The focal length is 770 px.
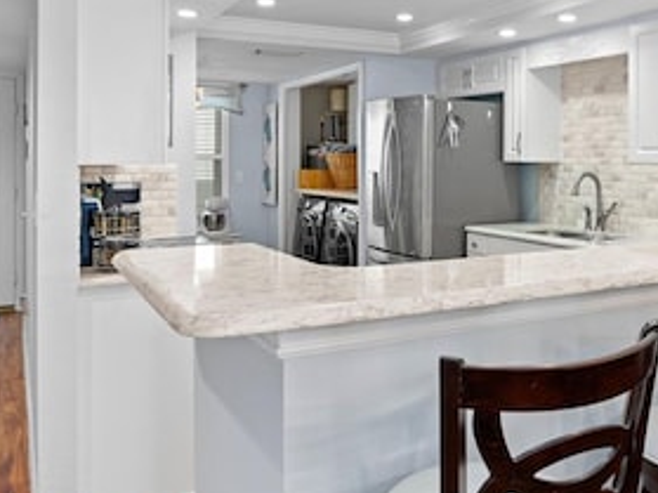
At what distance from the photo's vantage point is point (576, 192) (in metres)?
5.00

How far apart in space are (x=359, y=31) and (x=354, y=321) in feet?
14.2

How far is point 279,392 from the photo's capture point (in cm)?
160

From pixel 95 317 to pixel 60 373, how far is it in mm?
232

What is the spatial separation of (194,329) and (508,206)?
4.49 m

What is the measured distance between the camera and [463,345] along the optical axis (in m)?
1.74

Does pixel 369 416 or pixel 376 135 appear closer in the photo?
pixel 369 416

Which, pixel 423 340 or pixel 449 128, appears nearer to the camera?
pixel 423 340

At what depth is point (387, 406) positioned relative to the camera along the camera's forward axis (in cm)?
168

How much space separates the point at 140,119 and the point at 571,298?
1.91 m

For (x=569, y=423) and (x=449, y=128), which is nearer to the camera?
(x=569, y=423)

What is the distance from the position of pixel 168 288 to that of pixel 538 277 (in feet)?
2.51

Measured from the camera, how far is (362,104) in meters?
5.89

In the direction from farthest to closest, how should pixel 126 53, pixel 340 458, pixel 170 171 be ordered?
pixel 170 171 > pixel 126 53 > pixel 340 458

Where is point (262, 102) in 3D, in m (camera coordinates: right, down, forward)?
(-0.74, -1.69, 8.97)

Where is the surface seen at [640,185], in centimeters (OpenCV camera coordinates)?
(189, -37, 444)

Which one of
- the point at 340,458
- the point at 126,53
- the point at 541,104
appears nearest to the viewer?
the point at 340,458

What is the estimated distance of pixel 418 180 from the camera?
17.3 feet

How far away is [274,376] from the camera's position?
5.32 ft

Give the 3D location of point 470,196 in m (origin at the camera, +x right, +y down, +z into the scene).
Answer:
(1.01, -0.35, 5.36)

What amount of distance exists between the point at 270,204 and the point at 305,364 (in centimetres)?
733

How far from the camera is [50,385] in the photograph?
303 cm

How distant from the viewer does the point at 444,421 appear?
46.9 inches
